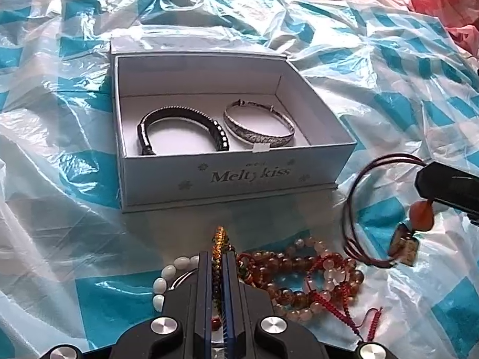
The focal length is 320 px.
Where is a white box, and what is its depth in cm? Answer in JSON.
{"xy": [184, 171], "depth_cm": 20.6}
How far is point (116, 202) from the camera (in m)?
0.220
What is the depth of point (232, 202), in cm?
23.8
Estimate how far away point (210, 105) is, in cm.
31.5
